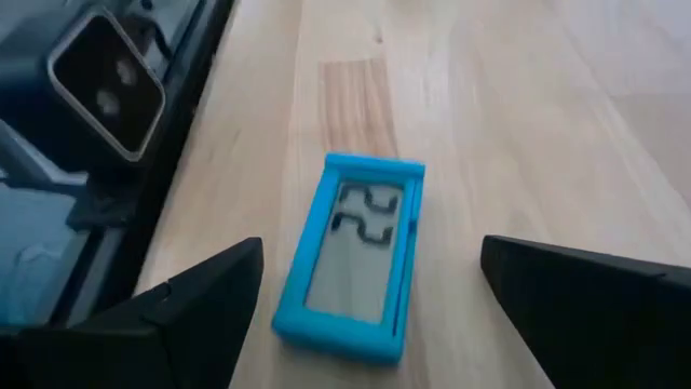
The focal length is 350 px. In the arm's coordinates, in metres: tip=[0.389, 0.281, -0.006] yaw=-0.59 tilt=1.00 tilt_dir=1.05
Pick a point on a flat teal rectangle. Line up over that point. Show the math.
Flat teal rectangle: pixel (356, 254)
Spot straight below the gripper: (378, 253)
Gap right in the image ≈ -0.007 m
Gap up in the image ≈ -0.001 m
Image right, in the arm's axes = (cos(yaw), sin(yaw)) = (cos(-0.59), sin(-0.59)) = (0.831, -0.556)
Image up, in the arm's axes = (-sin(yaw), cos(yaw)) = (0.556, 0.831)
Move = gap right × image right + gap up × image up = -0.007 × (0.831, -0.556) + (-0.001) × (0.556, 0.831) = (-0.006, 0.003) m
New position = tip + move = (0.389, 0.281) + (-0.006, 0.003) = (0.383, 0.284) m
Distance to move = √((-0.006)² + 0.003²) = 0.007 m
Lined up to begin with (within 0.02 m)? 0.007 < 0.02, so yes
